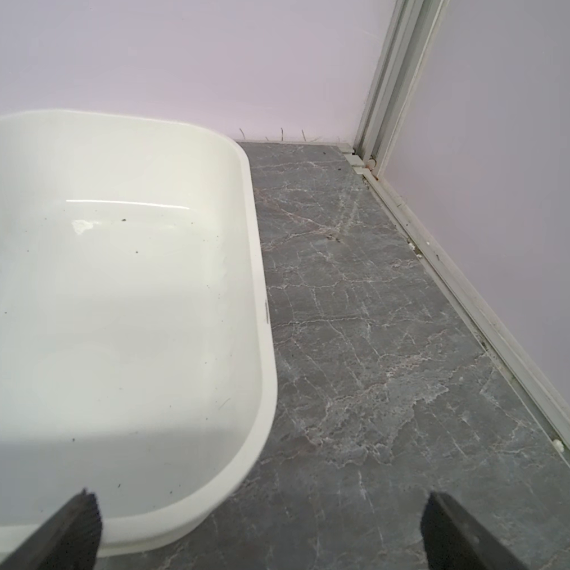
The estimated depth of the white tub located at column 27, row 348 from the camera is 20 centimeters.
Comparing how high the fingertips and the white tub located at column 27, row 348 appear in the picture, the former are lower.
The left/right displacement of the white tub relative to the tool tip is 12 centimeters to the left.
